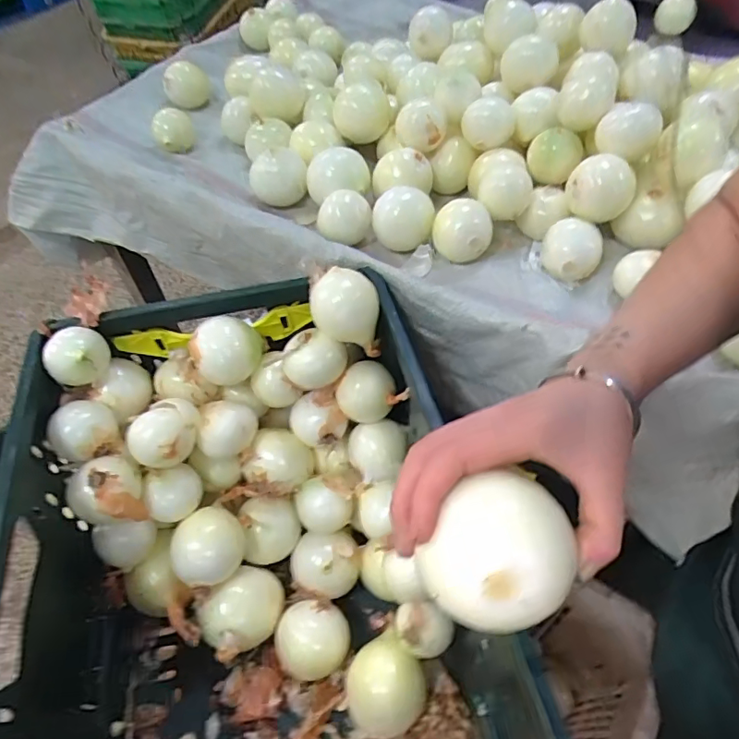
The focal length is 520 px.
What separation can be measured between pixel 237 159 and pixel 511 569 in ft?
2.51

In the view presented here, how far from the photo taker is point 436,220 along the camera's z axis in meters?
0.64

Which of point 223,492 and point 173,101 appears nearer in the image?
point 223,492

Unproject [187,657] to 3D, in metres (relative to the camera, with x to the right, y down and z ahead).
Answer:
(-0.225, 0.354, 0.635)

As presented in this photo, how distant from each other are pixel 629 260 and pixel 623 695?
540 mm

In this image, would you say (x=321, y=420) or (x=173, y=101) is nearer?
(x=321, y=420)

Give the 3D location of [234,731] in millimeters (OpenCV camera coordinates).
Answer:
(-151, 405, 576)

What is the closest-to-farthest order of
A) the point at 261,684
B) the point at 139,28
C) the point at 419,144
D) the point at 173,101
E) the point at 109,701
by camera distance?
the point at 109,701 → the point at 261,684 → the point at 419,144 → the point at 173,101 → the point at 139,28

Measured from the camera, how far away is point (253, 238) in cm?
66.7

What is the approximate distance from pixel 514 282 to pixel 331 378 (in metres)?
0.24

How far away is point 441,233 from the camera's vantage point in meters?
0.64

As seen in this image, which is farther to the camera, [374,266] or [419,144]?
[419,144]

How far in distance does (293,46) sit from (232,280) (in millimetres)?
436

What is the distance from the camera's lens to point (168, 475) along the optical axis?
1.883 ft

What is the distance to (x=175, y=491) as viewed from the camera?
0.58 meters

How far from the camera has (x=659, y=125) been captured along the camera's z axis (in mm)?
608

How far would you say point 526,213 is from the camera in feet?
2.13

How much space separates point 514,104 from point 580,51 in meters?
0.13

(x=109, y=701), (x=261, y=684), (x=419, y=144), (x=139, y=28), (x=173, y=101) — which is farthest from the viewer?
(x=139, y=28)

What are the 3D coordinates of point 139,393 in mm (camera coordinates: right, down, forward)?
(-274, 28, 614)

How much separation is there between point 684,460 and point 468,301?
0.27 m

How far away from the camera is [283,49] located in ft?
2.94

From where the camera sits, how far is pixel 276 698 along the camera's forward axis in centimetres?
57.9
